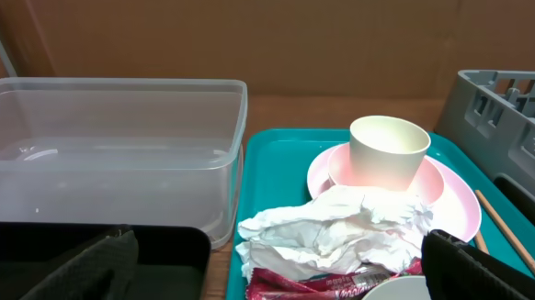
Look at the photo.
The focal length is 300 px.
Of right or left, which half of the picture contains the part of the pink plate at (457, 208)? Right
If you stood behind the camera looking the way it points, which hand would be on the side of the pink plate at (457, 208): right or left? Right
